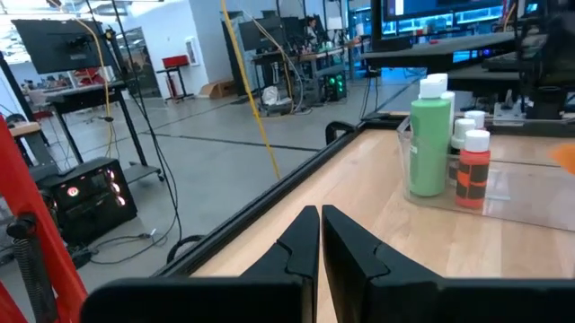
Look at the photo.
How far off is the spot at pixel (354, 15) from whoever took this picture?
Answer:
About 4842 millimetres.
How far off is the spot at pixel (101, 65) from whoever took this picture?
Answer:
About 2382 millimetres.
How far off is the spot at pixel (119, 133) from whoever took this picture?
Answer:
About 4362 millimetres.
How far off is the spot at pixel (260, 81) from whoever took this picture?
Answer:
About 5535 millimetres.
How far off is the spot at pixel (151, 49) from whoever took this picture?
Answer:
About 6039 millimetres.
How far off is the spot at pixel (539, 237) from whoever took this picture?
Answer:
About 327 millimetres.
